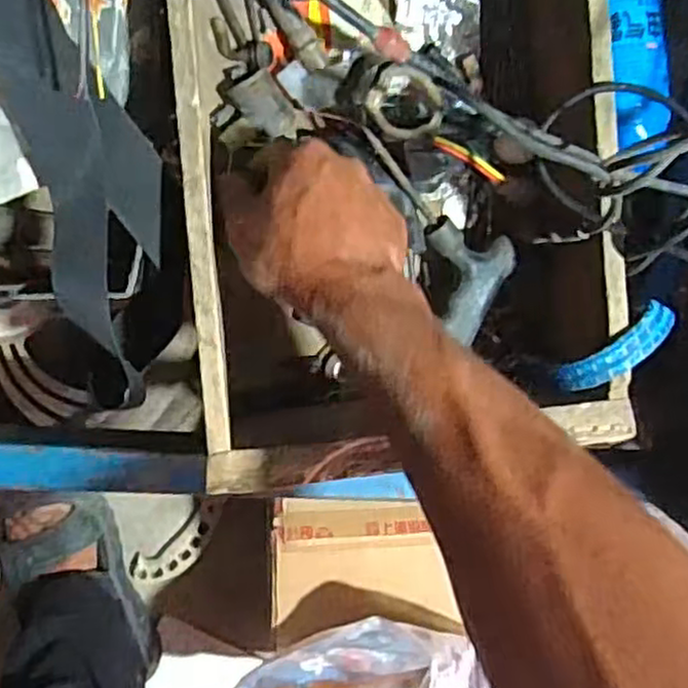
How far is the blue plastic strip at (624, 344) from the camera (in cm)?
41.1
